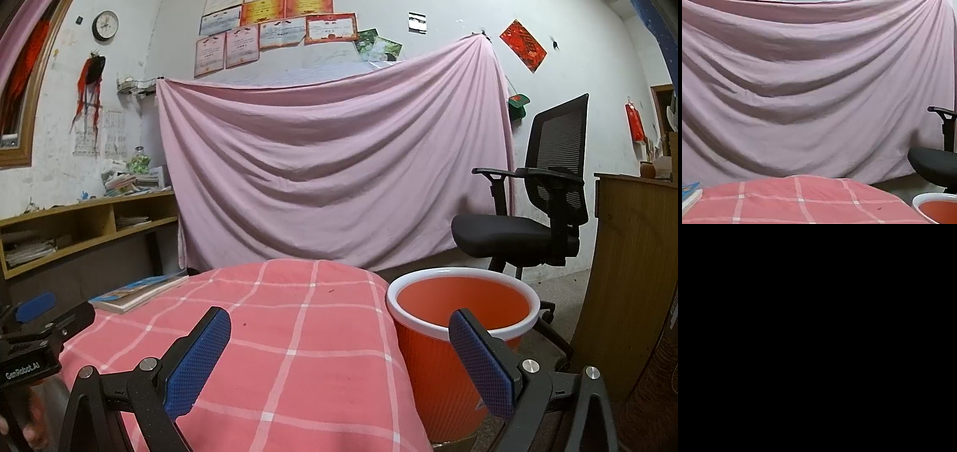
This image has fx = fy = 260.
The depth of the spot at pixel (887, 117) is 1.32 m.
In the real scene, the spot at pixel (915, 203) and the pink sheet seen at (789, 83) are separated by 0.83 m, point to point.
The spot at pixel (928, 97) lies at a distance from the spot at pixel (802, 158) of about 0.79 m.
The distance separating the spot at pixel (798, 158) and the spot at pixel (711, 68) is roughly 0.59 m.
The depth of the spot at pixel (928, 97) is 1.38 m.
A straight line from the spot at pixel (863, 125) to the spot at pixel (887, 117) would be 0.14 m long.
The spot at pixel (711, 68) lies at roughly 1.10 m from the camera.
